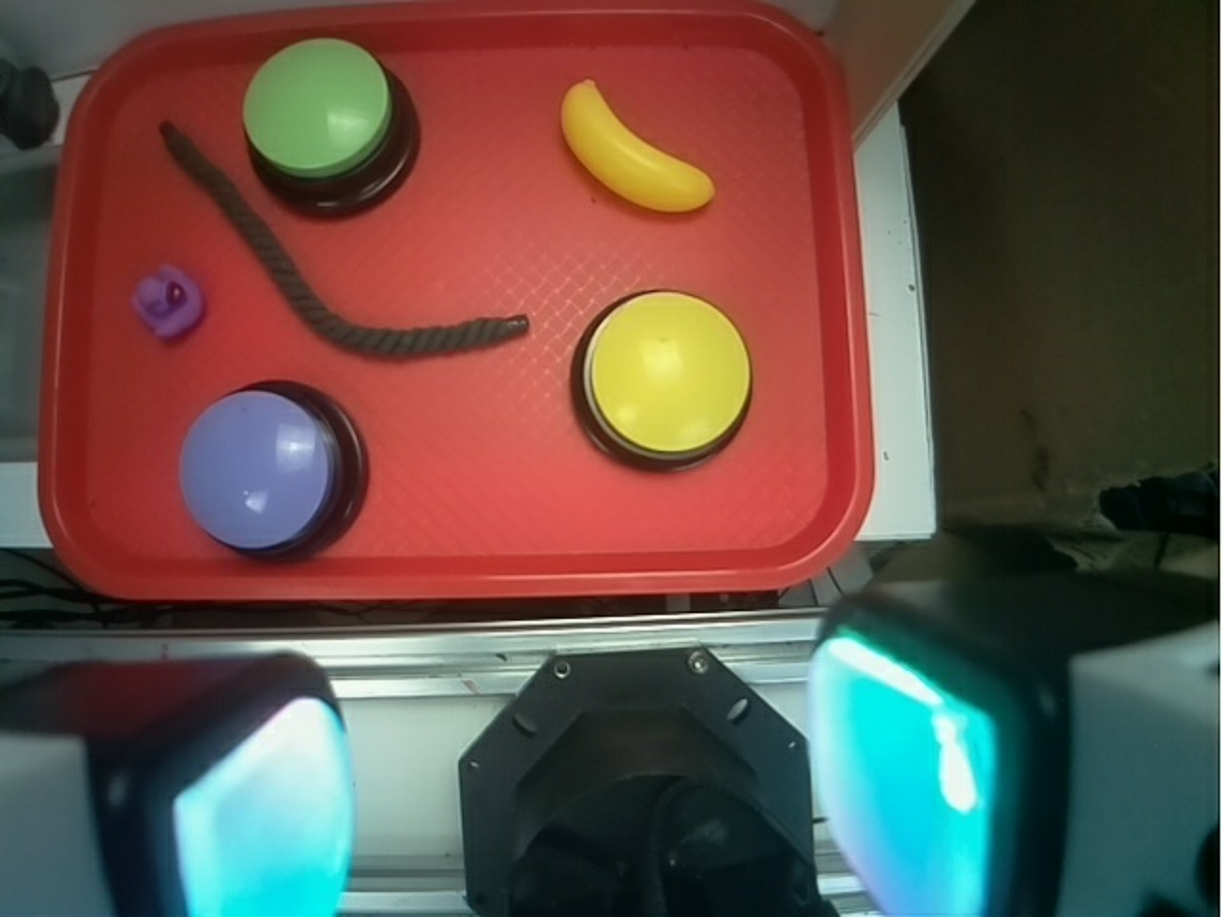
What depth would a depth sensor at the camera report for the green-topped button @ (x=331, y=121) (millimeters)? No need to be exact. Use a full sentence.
The picture puts the green-topped button @ (x=331, y=121) at a depth of 281 millimetres.

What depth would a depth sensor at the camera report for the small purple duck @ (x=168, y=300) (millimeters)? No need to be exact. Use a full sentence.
The picture puts the small purple duck @ (x=168, y=300) at a depth of 298 millimetres.

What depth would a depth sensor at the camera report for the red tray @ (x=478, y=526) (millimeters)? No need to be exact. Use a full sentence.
The picture puts the red tray @ (x=478, y=526) at a depth of 305 millimetres.

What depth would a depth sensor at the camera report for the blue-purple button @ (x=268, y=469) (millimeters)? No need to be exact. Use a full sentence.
The picture puts the blue-purple button @ (x=268, y=469) at a depth of 270 millimetres.

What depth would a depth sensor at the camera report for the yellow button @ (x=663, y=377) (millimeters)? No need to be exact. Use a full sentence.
The picture puts the yellow button @ (x=663, y=377) at a depth of 282 millimetres.

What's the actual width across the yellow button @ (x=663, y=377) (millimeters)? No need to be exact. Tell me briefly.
Width-wise, the yellow button @ (x=663, y=377) comes in at 74 millimetres.

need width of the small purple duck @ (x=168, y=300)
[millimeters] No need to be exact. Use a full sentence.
To grasp the small purple duck @ (x=168, y=300), the gripper must open about 31 millimetres.

